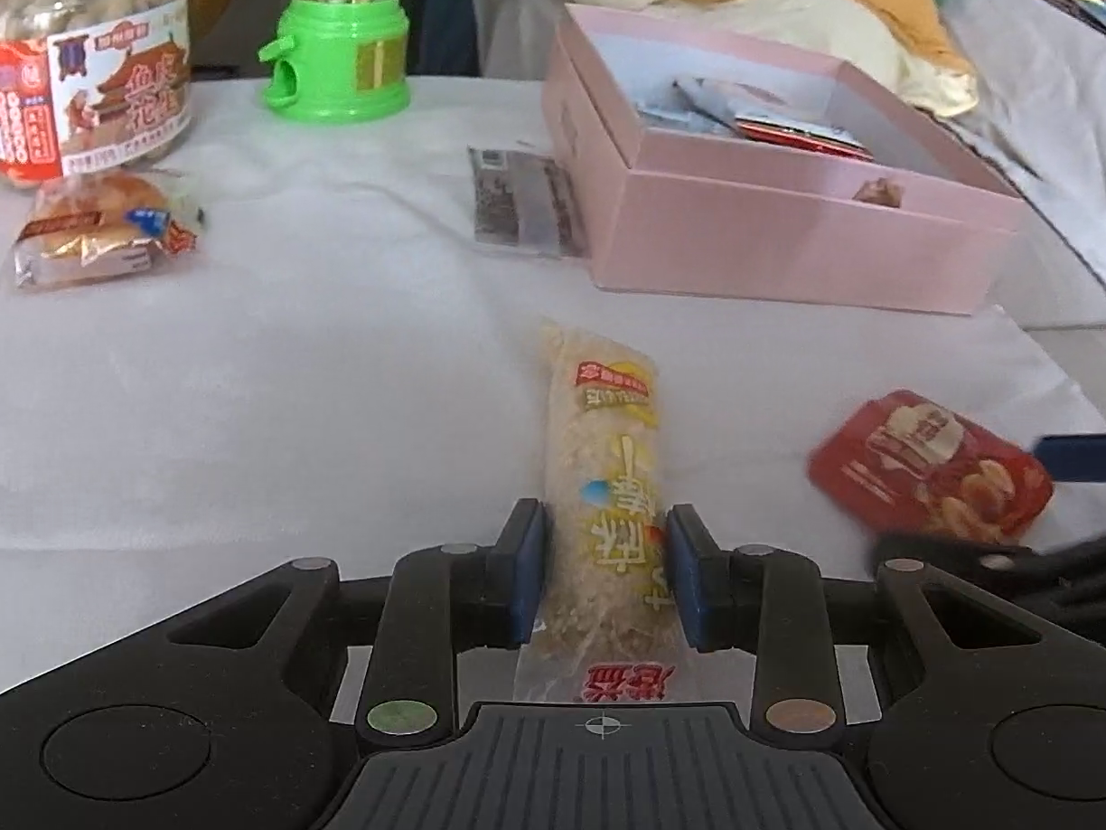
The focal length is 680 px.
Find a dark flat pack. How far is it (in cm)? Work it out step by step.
Pixel: (522, 200)
Endpoints: (474, 204), (573, 200)
Apparent size = √((573 - 474)² + (204 - 200)²) = 99 px
Actual size ≈ 4.3 cm
Depth = focal length × actual size / apparent size = 680 × 4.3 / 99 = 29.5 cm
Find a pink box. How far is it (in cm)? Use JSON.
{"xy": [789, 231], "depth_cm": 25.7}
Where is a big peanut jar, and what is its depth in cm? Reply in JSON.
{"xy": [84, 51], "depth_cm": 20.5}
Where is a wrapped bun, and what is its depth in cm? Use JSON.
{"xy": [98, 227], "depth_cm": 19.1}
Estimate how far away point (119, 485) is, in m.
0.145
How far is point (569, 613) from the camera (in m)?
0.121
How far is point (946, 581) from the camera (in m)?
0.087
